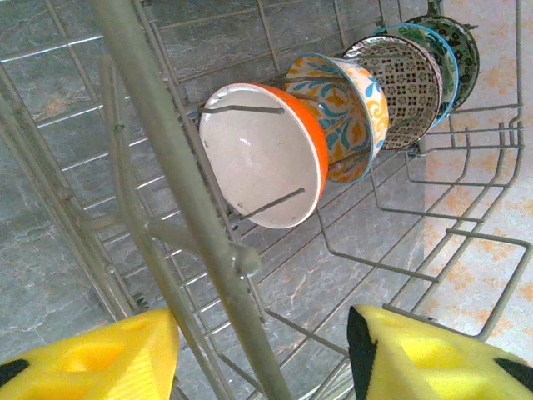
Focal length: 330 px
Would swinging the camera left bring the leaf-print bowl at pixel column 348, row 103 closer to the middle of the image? no
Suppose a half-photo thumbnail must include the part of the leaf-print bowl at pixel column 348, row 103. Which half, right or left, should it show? right
